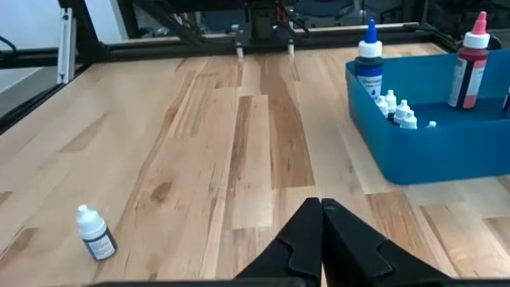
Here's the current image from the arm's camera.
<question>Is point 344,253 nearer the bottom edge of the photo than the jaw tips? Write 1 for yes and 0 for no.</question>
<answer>1</answer>
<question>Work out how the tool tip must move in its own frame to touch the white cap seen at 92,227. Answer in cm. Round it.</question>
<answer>16 cm to the left, 8 cm down, 11 cm forward</answer>
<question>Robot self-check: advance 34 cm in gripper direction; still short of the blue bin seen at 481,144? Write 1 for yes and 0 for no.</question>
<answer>0</answer>
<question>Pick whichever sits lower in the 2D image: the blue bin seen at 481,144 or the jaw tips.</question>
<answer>the jaw tips</answer>
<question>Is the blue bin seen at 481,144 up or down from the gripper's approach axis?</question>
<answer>down</answer>
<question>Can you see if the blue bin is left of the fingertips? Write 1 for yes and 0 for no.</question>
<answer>0</answer>
